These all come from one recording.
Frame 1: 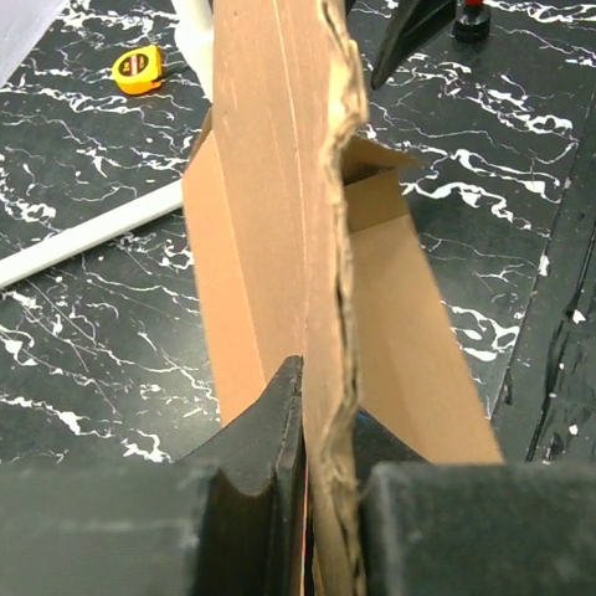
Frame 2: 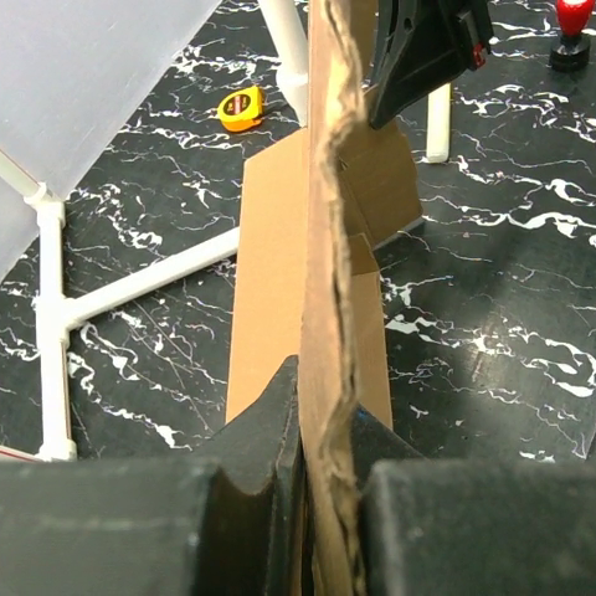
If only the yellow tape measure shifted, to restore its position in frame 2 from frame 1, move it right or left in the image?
right
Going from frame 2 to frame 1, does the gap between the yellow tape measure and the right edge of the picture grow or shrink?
grow
